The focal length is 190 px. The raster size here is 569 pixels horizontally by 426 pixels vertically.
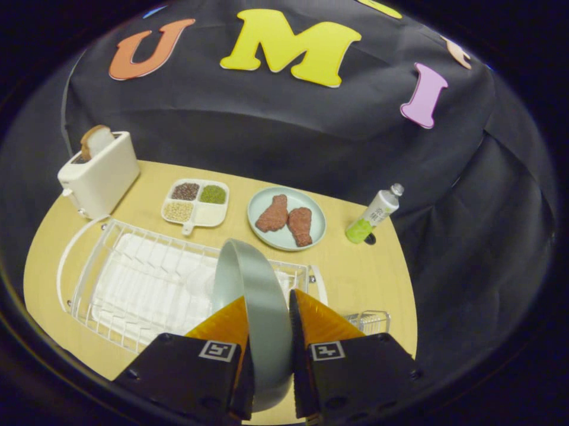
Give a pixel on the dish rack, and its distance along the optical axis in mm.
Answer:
[130,278], 260 mm

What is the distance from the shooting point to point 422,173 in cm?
63.2

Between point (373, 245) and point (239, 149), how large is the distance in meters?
0.55

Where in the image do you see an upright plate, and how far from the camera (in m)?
(260, 296), 0.101 m

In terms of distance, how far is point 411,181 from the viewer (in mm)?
678

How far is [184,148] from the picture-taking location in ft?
1.85

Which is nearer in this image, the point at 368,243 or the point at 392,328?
the point at 392,328

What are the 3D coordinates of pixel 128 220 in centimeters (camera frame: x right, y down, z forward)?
(-38.7, 1.8, 35.6)

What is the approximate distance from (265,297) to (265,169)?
1.987ft

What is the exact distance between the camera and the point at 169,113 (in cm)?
44.6

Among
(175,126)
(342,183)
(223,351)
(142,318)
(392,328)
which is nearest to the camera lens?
(223,351)

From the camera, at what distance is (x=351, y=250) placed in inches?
19.18

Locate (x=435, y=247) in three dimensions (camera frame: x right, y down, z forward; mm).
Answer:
(739, 182, 696)

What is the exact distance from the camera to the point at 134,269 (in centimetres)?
27.8

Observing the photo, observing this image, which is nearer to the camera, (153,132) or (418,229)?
(153,132)

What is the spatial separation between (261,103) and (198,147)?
27.1 cm

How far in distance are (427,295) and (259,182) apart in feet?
3.18

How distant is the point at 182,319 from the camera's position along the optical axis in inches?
9.94

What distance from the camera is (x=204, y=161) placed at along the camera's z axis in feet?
2.02
